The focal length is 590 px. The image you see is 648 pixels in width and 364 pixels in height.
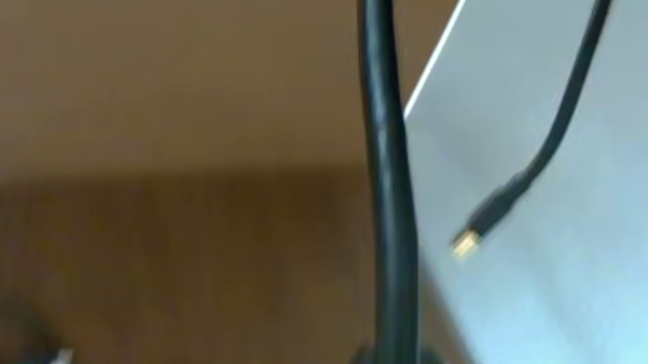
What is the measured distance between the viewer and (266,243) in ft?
1.948

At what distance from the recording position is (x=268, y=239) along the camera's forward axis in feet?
1.962

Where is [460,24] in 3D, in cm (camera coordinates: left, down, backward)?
(-13.6, -15.7, -57.0)

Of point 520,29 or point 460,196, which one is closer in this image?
point 520,29

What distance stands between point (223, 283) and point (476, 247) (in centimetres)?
23.8

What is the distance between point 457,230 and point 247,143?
0.234 m

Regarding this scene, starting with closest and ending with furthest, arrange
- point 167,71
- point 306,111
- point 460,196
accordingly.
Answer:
point 167,71 < point 460,196 < point 306,111

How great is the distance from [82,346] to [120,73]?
22.1cm

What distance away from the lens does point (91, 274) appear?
20.41 inches

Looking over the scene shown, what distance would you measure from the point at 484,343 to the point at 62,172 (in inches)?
16.65

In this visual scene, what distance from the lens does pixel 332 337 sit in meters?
0.546

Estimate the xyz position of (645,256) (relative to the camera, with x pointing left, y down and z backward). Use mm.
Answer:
(-231, 54, -396)

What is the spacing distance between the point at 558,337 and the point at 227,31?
1.259 ft

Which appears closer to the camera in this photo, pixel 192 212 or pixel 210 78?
pixel 210 78

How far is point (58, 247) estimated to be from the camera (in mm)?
526

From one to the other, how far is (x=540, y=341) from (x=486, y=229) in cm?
11.3

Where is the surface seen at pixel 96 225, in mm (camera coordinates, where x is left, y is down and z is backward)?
(197, 38, -552)

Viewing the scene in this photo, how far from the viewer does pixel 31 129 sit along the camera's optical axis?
0.538 meters

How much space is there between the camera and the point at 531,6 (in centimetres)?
48.3

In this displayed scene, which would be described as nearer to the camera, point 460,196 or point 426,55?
point 460,196

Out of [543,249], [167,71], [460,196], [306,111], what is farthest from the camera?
[306,111]

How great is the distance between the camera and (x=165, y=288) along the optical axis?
20.88 inches

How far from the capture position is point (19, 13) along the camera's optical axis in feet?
1.505
